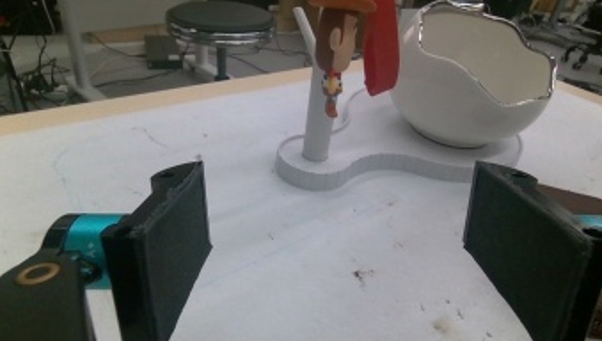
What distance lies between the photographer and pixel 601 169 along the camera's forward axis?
36.5 centimetres

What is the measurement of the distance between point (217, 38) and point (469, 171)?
876 millimetres

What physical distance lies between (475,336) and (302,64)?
2236mm

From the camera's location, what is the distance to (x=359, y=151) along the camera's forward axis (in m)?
0.312

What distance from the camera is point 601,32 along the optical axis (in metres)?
3.269

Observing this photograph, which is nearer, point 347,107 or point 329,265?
point 329,265

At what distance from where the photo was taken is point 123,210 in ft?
0.801

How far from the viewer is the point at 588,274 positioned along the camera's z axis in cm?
6.7

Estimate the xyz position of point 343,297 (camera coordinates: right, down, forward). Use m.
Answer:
(0.023, 0.069, 0.208)

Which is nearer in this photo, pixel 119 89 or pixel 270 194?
pixel 270 194

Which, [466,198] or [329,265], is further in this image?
[466,198]

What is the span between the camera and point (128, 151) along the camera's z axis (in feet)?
0.981

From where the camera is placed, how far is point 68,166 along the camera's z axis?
0.276 metres

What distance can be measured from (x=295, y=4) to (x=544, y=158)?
2611mm

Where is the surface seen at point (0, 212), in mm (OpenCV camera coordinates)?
(-181, 25, 231)

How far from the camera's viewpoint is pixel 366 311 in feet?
0.662

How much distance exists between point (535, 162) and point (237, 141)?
0.912 feet

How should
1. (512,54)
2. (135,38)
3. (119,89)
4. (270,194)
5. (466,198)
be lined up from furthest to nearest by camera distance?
(135,38) > (119,89) > (512,54) > (466,198) > (270,194)

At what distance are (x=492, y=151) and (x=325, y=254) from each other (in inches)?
7.89

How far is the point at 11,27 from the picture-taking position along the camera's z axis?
2091 mm

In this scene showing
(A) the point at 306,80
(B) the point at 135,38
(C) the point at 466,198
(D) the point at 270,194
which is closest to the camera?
(D) the point at 270,194

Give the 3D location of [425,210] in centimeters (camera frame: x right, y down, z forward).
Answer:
(9.1, 2.9, 28.0)

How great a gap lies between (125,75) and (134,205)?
1882mm
